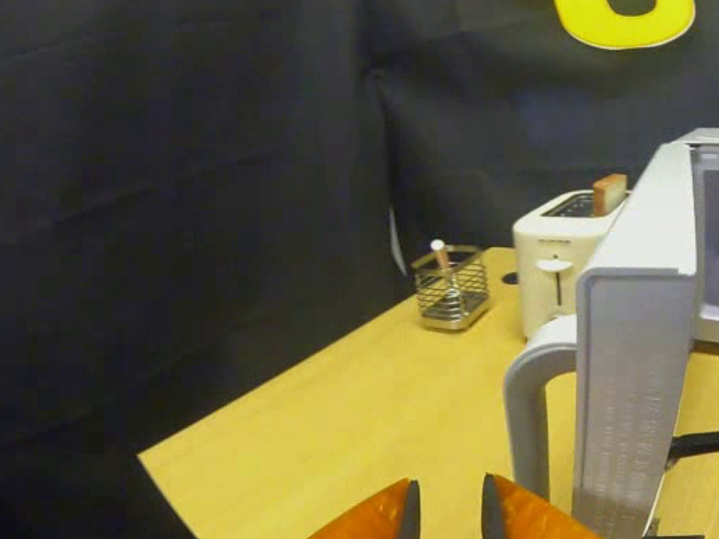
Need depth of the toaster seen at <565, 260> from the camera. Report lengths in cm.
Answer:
About 41.5 cm from the camera.
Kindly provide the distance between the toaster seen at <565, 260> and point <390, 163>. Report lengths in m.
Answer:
The distance is about 0.715 m.
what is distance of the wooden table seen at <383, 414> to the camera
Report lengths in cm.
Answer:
Its depth is about 44.1 cm.
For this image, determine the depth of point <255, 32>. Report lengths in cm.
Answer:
Point <255, 32> sits about 81.2 cm away.
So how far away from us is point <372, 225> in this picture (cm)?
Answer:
It's about 103.2 cm away.
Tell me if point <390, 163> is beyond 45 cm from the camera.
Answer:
Yep.
